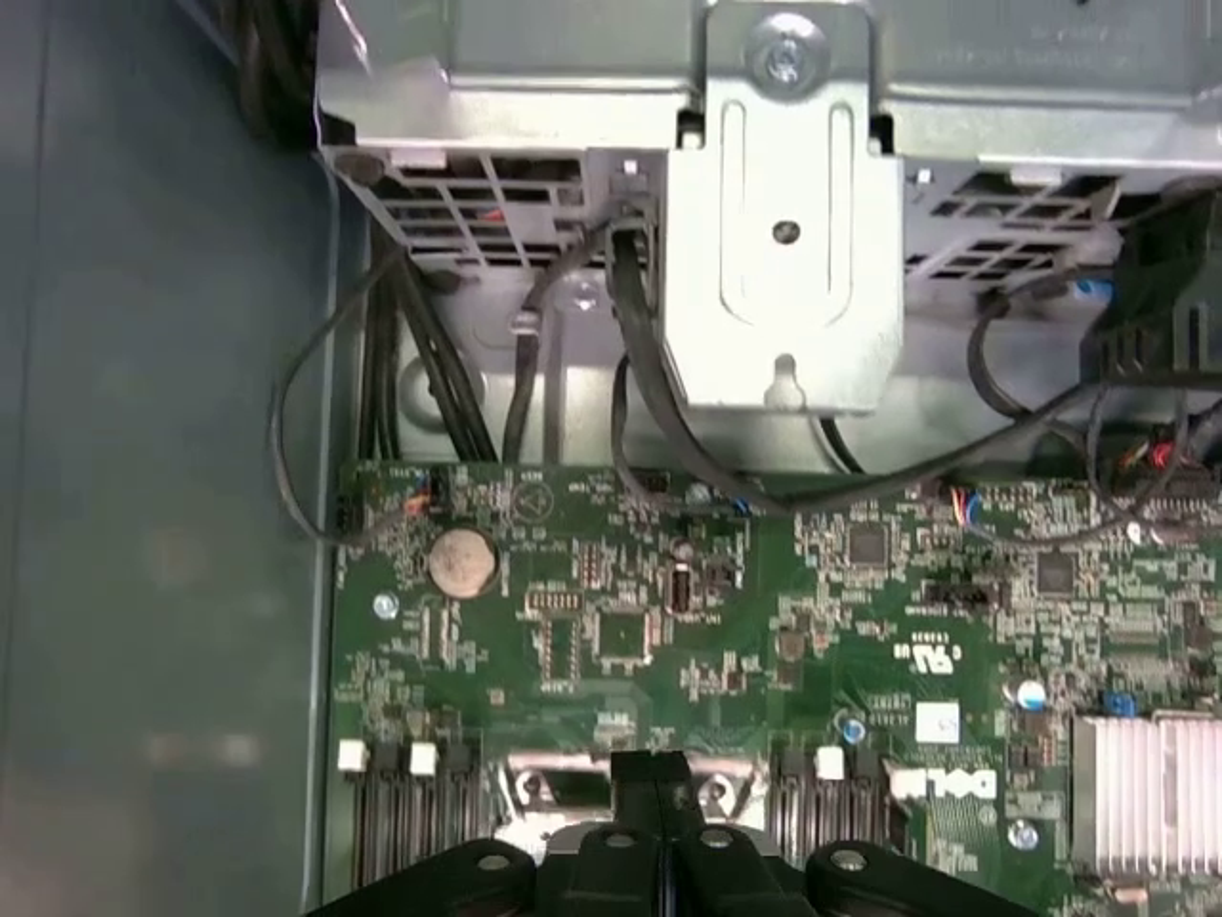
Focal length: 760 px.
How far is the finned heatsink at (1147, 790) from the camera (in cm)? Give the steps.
True size ≈ 4.6 cm
Edges: (1147, 719), (1147, 874)
Size in the image = 874 - 719 = 155 px
Depth = focal length · true size / size in the image = 760 · 4.6 / 155 = 22.6 cm
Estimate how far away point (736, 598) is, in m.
0.231
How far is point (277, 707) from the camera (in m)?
0.199
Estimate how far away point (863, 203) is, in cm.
15.2
